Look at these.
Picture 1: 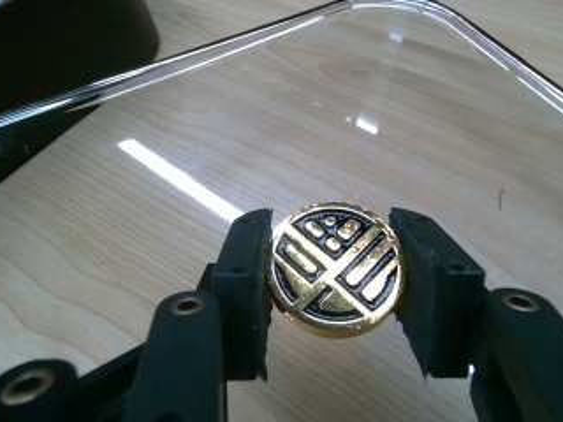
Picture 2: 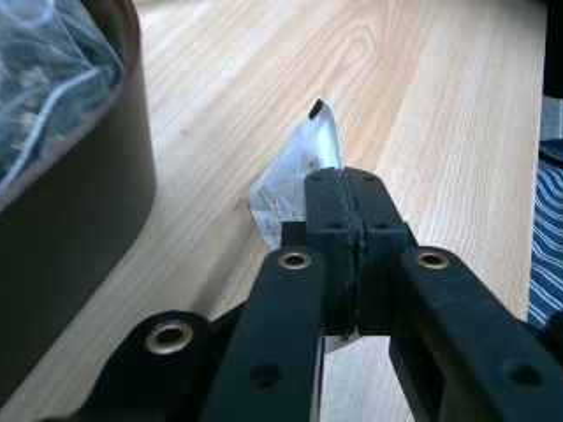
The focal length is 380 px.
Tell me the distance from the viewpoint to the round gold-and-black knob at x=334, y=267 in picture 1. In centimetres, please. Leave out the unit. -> 8.7
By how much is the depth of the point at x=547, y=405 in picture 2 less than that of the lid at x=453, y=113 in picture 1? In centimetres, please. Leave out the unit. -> 14.3
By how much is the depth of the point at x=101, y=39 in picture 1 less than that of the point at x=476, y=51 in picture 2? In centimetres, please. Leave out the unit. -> 3.5
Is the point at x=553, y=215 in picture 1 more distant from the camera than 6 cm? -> Yes
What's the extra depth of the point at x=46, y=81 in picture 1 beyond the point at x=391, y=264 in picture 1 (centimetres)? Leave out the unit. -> 10.3
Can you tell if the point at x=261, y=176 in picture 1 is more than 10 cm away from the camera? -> Yes
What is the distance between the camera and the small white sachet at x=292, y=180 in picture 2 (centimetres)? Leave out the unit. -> 13.5
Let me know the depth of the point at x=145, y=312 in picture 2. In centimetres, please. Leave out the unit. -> 12.4
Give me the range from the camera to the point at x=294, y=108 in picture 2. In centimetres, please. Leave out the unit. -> 17.9
